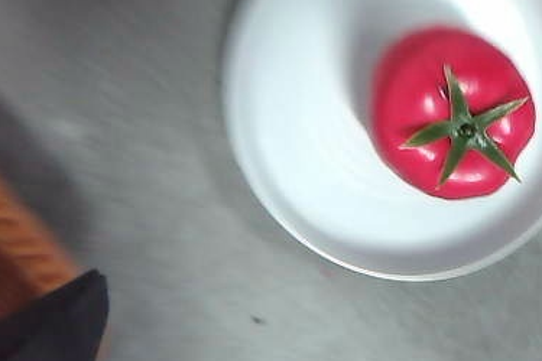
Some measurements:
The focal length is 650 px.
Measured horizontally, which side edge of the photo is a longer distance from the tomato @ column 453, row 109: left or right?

left

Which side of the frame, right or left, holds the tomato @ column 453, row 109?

right

